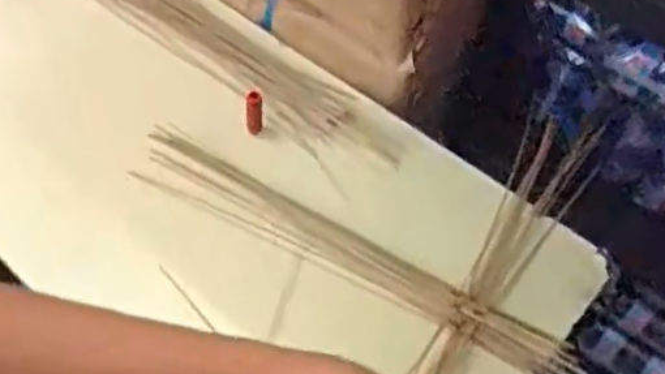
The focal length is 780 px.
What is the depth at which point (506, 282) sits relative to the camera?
77.2 cm

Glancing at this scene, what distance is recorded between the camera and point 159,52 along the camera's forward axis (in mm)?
962

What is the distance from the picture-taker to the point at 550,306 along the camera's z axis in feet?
2.507

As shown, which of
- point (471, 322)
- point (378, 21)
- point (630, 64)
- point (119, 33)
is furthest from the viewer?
point (119, 33)

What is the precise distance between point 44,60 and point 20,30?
0.052m

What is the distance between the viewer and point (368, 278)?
2.461 ft

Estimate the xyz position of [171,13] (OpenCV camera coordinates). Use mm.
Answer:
(-202, -217, 952)

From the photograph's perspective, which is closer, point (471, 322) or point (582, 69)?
point (471, 322)

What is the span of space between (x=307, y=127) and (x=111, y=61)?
0.310 m

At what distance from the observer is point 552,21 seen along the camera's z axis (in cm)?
88.3

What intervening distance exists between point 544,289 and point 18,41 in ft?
2.322

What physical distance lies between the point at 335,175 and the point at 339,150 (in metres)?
0.027

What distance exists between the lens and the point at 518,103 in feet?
3.157

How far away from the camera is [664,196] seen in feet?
3.231

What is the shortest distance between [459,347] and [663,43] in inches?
15.65

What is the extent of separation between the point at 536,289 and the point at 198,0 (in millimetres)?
526

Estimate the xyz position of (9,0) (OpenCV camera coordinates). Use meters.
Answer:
(-0.424, -0.244, 0.976)

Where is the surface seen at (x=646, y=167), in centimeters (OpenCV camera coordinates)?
(37.0, -2.6, 97.8)

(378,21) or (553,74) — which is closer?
(378,21)

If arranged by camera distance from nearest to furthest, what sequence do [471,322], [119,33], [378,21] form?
[471,322], [378,21], [119,33]

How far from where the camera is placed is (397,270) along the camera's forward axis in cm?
74.6

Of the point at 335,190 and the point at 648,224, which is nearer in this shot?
the point at 335,190

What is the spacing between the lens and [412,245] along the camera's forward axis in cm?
84.1
